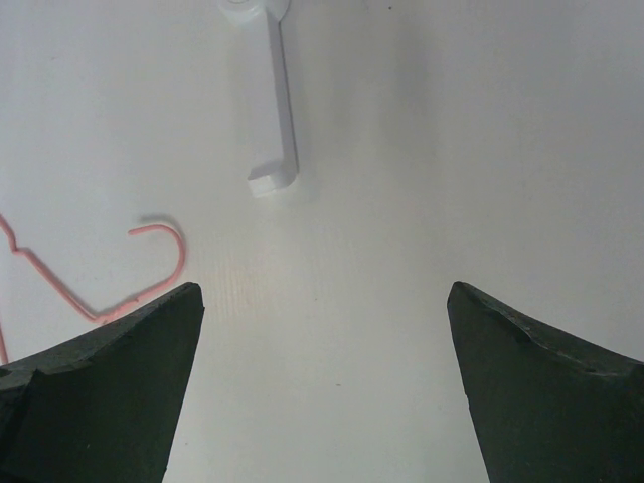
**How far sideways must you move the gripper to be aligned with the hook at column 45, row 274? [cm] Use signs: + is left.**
26.6

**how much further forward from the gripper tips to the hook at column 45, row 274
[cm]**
15.1

